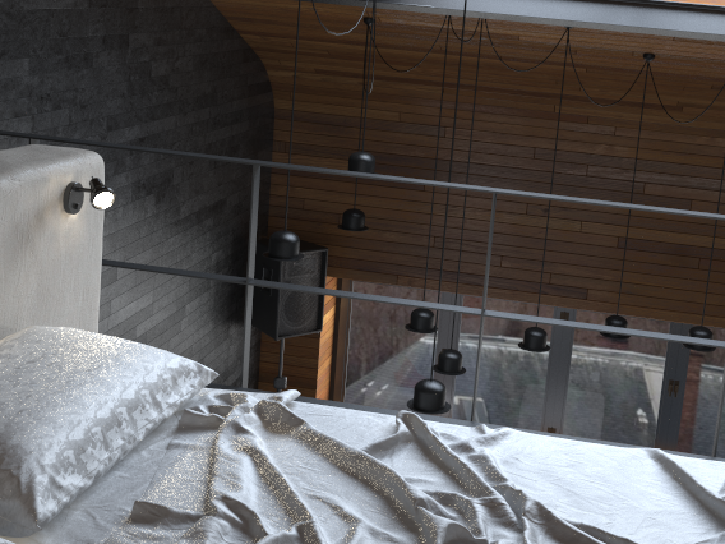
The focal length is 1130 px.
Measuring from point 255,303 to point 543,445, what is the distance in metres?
6.49

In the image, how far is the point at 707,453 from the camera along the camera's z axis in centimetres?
939

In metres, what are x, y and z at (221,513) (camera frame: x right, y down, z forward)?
(-0.26, 0.44, 2.12)

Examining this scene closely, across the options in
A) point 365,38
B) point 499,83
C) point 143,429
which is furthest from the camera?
point 499,83

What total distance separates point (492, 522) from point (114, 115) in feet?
15.1

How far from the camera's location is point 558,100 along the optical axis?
27.1 feet

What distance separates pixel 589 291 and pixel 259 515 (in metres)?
6.97

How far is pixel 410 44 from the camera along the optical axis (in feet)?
25.0

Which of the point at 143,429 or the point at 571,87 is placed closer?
the point at 143,429

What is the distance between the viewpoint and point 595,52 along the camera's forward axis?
23.5 feet

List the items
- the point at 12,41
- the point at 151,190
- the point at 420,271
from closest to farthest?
the point at 12,41
the point at 151,190
the point at 420,271

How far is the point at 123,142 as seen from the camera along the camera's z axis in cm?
645

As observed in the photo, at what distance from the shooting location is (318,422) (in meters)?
2.65

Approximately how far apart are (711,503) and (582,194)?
256 inches

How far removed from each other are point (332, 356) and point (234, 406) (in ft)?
24.1

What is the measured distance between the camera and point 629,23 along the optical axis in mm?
6180

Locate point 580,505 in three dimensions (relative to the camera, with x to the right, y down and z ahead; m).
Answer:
(0.44, 0.47, 2.32)

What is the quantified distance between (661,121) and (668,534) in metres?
6.42

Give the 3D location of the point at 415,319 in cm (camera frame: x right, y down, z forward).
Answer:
(33, 30, 713)

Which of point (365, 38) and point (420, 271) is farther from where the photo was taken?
point (420, 271)

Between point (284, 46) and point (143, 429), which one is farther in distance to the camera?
point (284, 46)

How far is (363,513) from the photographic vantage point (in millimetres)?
2225

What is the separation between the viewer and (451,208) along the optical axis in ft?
29.3
